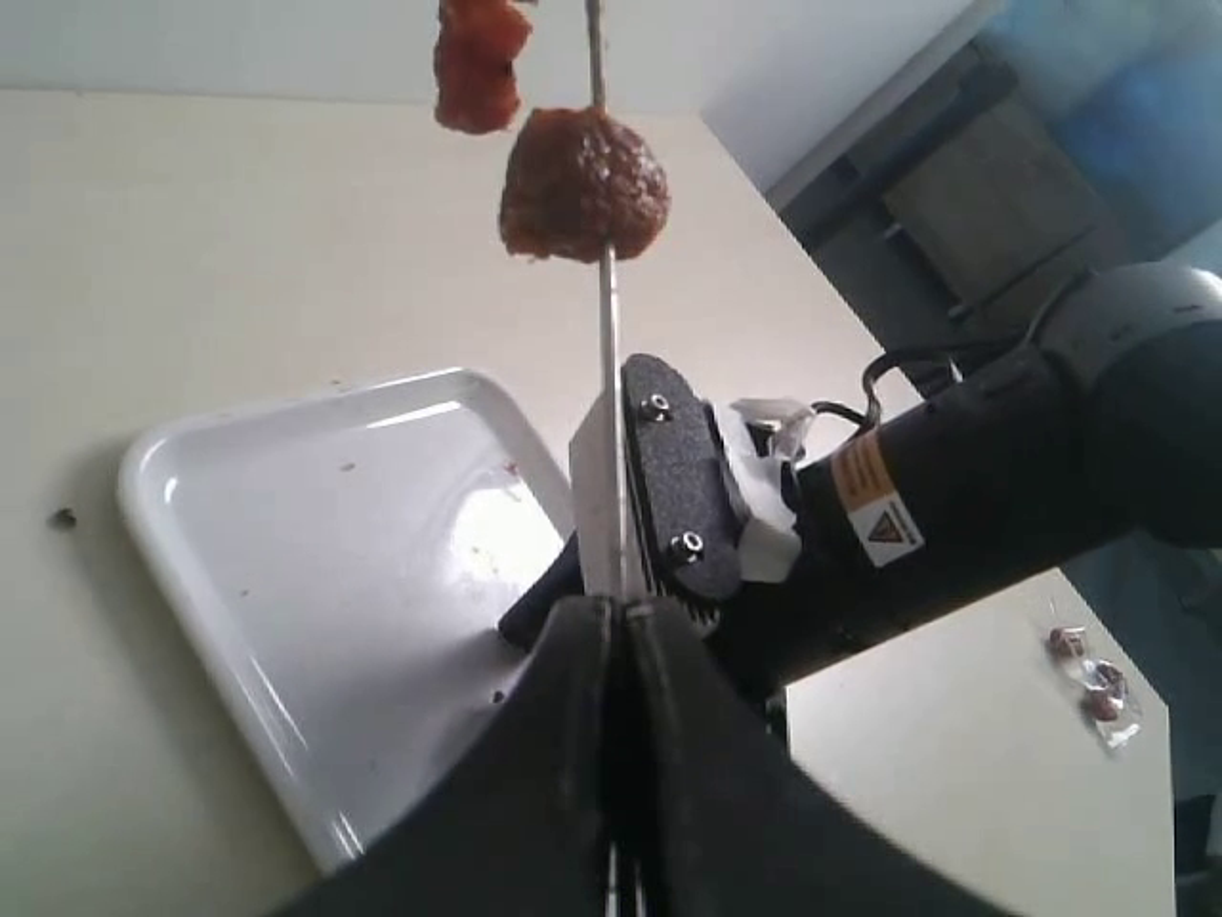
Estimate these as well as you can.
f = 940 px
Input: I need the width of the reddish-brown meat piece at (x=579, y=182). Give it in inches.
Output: 0.9 inches.
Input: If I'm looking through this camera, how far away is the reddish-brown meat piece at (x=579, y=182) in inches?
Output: 5.0 inches.
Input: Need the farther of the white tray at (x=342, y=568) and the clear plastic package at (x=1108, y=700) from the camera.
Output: The clear plastic package.
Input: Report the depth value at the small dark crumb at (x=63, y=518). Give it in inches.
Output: 10.9 inches.
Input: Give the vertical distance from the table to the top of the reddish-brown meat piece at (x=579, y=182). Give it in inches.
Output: 8.5 inches.
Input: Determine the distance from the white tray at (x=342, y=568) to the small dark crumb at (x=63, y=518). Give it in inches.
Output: 3.4 inches.
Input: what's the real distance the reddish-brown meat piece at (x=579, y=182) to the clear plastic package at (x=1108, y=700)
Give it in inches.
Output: 29.2 inches.
